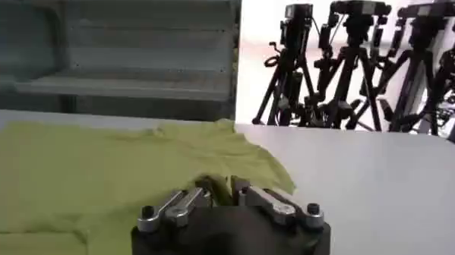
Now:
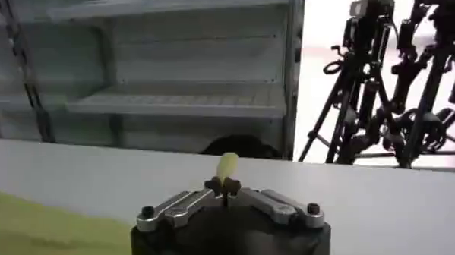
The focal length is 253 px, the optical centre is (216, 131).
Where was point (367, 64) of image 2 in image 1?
[295, 59]
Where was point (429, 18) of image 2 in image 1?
[343, 25]
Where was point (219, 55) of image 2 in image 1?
[173, 44]
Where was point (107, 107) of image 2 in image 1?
[60, 88]
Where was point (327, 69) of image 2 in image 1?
[267, 62]
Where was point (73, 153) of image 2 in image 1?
[31, 117]
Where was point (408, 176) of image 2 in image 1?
[298, 132]
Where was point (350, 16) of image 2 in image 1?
[284, 17]
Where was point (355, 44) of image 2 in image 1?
[287, 41]
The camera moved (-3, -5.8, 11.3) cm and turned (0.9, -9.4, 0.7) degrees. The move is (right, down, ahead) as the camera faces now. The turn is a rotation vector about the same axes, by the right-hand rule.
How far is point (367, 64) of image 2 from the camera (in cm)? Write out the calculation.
Match in image 1: (295, 59)
Lens distortion: small
With the camera's turn undone = (295, 59) rotated by (-0.9, 9.4, -0.7) degrees = (342, 57)
Disparity in x = 342 − 367 = -25 px
Pixels from centre = 342 − 216 = 126 px
Depth = (focal length × move right − pixels from centre × move ahead) ÷ disparity = (253 × (-3) − 126 × 11.3) ÷ (-25) = (-759 − 1423.8) ÷ (-25) = -2182.8 ÷ (-25) = 87.3 cm
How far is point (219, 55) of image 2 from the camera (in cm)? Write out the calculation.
Match in image 1: (173, 44)
Lens distortion: small
With the camera's turn undone = (173, 44) rotated by (-0.9, 9.4, -0.7) degrees = (214, 50)
Disparity in x = 214 − 219 = -5 px, too small to triangulate
Estimated depth ≈ 119.1 cm
